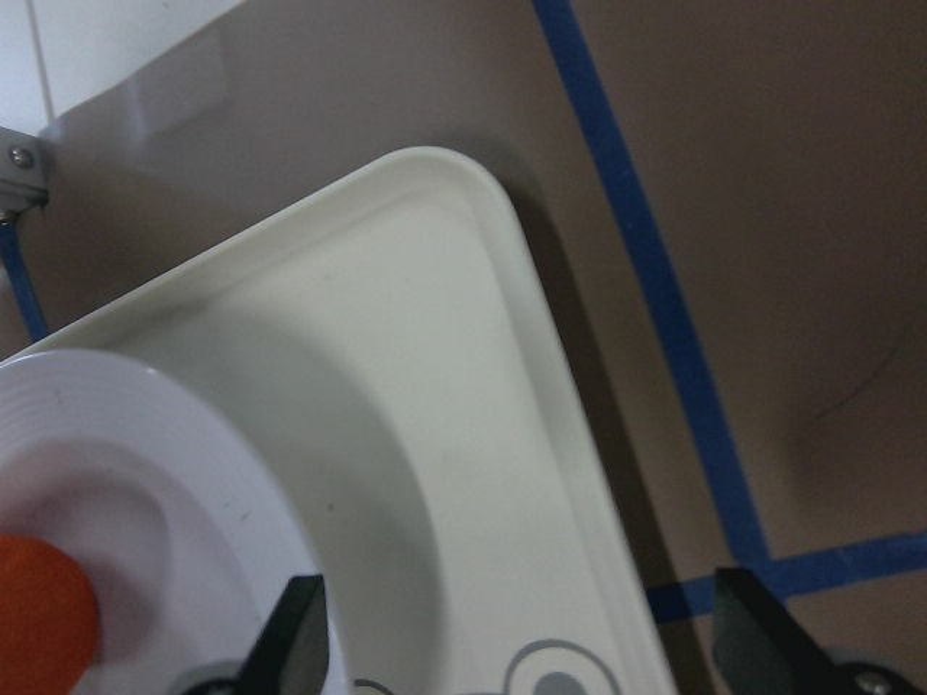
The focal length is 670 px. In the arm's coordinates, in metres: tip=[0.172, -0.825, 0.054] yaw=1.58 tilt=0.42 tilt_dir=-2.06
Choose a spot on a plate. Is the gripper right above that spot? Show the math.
Plate: pixel (123, 471)
Going straight down, the gripper lands at: (561, 551)
Gap right in the image ≈ -0.156 m
Gap up in the image ≈ 0.023 m
Image right, in the arm's axes = (cos(yaw), sin(yaw)) = (cos(1.58), sin(1.58)) = (-0.009, 1.000)
Image up, in the arm's axes = (-sin(yaw), cos(yaw)) = (-1.000, -0.009)
Move = gap right * image right + gap up * image up = -0.156 * (-0.009, 1.000) + 0.023 * (-1.000, -0.009) = (-0.022, -0.156) m
Target = tip + move = (0.172, -0.825) + (-0.022, -0.156) = (0.150, -0.981) m
Length of the move = sqrt((-0.022)^2 + (-0.156)^2) = 0.158 m
Lined up (within 0.02 m)? 0.158 >= 0.02, so no
